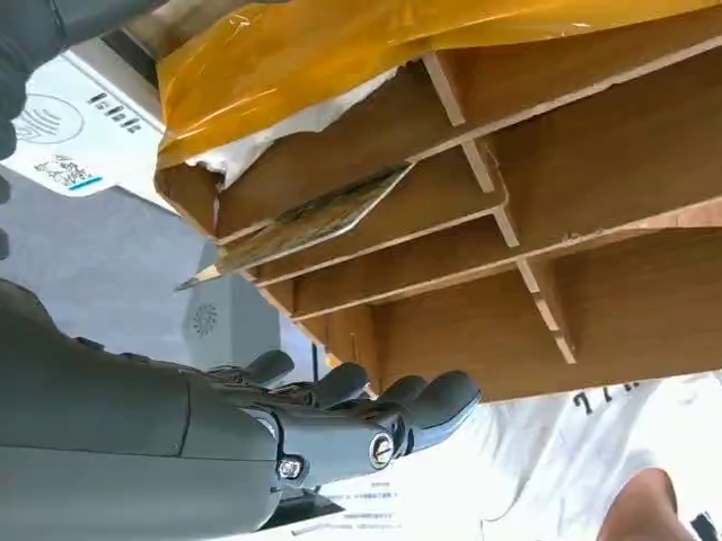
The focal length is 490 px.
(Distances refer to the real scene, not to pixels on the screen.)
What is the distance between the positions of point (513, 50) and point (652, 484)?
751 mm

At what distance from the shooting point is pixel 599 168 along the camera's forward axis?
16.9 cm

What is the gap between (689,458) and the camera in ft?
2.364

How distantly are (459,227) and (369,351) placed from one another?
107mm

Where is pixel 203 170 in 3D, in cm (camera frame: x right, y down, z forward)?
(-6.2, -3.9, 18.8)

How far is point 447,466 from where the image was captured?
2.311 ft

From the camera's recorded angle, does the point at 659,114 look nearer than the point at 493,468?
Yes

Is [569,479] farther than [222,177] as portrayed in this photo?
Yes

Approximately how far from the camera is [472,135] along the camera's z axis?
0.144 m

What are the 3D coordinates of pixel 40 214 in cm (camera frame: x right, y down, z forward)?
(-116.0, -20.2, 168.7)

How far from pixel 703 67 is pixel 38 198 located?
1886mm

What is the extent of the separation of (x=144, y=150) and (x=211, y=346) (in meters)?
1.129

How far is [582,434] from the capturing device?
712 mm

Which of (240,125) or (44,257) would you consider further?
(44,257)

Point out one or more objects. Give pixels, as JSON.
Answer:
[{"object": "card", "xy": [316, 221]}]

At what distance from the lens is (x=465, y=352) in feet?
0.831

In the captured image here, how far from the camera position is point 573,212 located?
0.555 feet

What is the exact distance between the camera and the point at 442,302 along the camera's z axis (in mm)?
269
